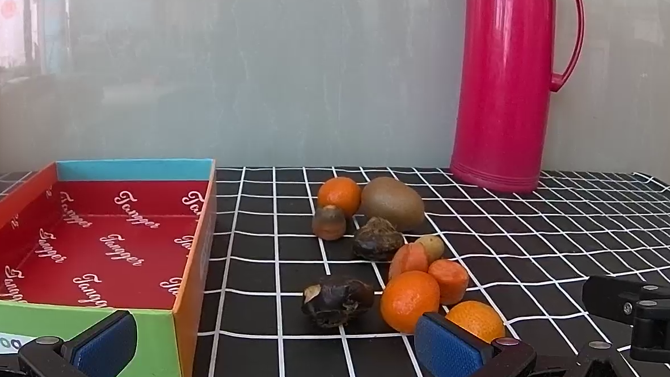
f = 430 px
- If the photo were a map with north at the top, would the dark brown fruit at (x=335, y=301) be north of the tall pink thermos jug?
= no
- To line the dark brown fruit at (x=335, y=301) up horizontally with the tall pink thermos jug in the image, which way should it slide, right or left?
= right
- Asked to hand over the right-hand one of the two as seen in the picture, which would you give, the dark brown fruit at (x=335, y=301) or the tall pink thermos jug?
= the tall pink thermos jug
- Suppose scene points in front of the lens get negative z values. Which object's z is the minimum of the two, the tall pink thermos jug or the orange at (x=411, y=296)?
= the tall pink thermos jug
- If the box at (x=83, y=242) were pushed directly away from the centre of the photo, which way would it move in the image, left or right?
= left
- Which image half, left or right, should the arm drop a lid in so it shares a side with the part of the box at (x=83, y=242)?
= left
